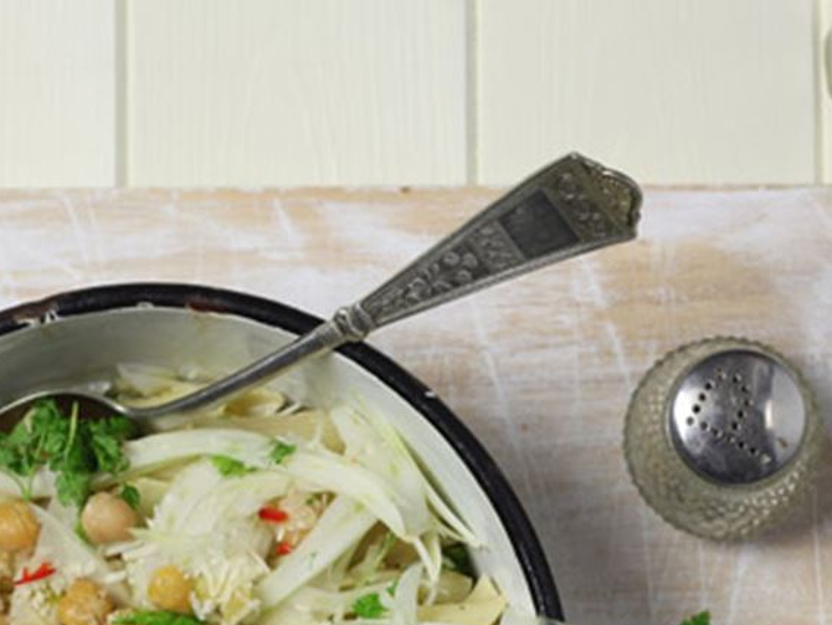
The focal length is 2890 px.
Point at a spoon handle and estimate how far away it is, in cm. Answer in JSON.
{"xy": [465, 262], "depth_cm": 67.1}
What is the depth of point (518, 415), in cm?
74.2
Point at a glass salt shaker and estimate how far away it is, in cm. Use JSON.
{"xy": [722, 437], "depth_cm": 70.2}
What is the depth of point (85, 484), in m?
0.683
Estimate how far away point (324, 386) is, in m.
0.687
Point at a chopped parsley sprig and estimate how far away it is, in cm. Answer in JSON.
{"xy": [56, 449], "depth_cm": 68.2}
